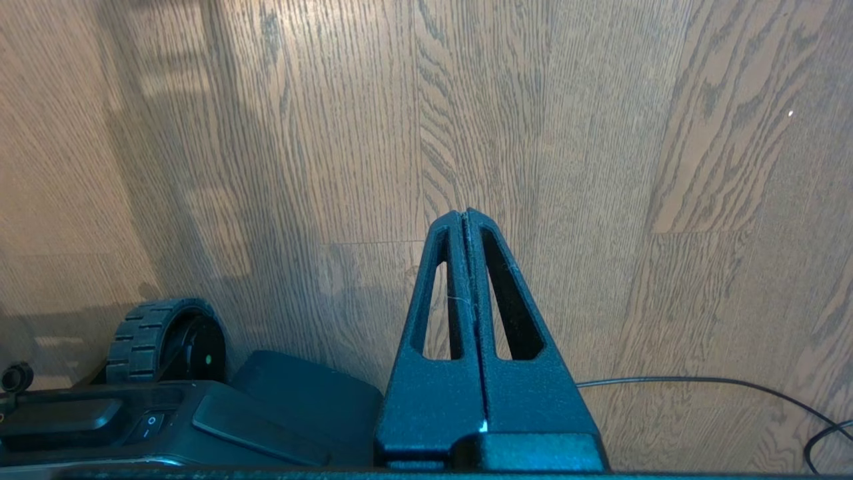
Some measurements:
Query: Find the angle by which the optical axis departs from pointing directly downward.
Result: 27 degrees
